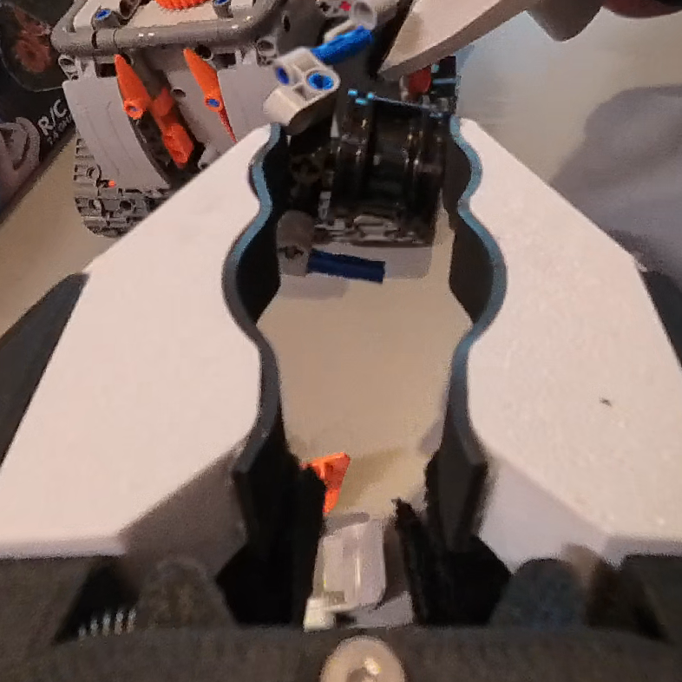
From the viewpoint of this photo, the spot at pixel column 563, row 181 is 29.0 cm away.
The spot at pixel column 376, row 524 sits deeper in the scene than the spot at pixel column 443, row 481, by 14.7 cm.
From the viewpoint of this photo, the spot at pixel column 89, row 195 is 30.2 cm away.
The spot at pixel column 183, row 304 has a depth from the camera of 8.9 cm.
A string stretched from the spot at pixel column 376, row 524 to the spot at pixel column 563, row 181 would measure 16.2 cm.
